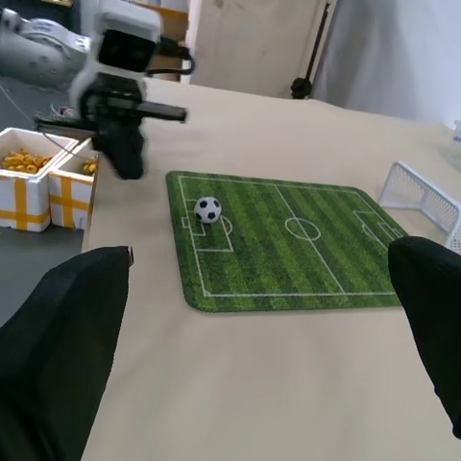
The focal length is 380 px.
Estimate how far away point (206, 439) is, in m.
0.166
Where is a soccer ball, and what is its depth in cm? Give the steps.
Location: (206, 208)
Opposite edges: (194, 210), (221, 210)
Span in pixels = 221 - 194 = 27 px
Real span ≈ 2.2 cm
Distance = focal length · real span / span in pixels = 380 · 2.2 / 27 = 31.0 cm
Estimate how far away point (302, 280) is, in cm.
27.7
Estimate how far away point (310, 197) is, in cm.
40.5
